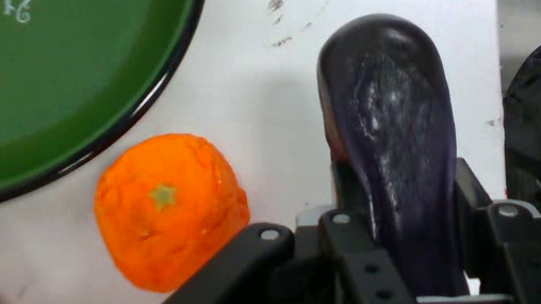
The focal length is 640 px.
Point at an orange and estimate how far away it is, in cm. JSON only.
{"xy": [169, 210], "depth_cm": 23.7}
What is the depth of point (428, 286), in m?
0.166
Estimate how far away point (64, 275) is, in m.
0.276
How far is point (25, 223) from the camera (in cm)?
28.0
